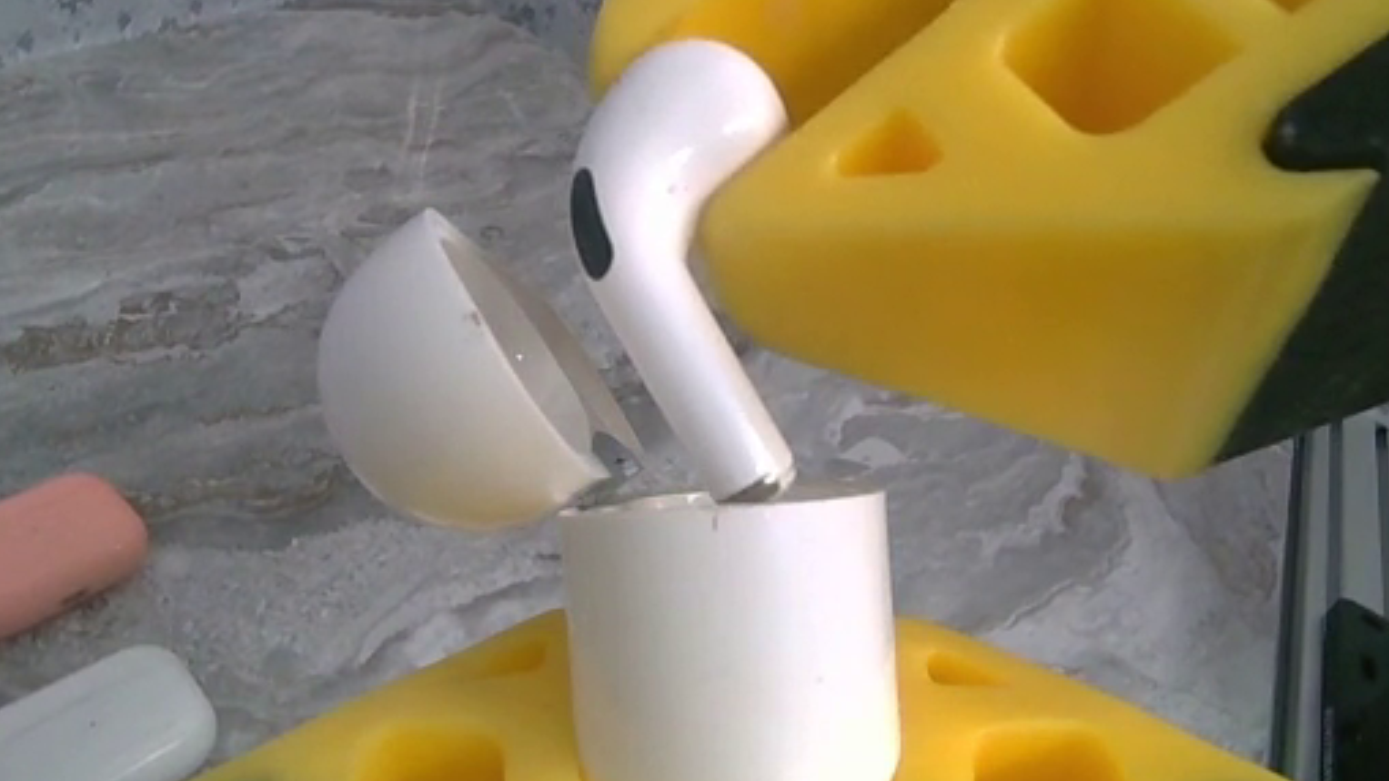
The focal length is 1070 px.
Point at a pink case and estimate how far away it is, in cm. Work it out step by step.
Position in the image: (31, 558)
Endpoints: (6, 499), (57, 614)
Apparent span = sqrt((57 - 6)^2 + (614 - 499)^2) = 126 px
True span ≈ 4.1 cm
Distance = focal length * true span / apparent span = 1070 * 4.1 / 126 = 34.8 cm
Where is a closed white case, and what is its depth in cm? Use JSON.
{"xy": [83, 749], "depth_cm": 29.1}
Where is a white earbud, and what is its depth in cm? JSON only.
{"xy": [656, 214], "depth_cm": 6.4}
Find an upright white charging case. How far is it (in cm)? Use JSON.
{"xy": [724, 678], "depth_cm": 6.1}
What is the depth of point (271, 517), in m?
0.394
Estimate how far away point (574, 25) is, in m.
0.894
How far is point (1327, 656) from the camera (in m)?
0.486
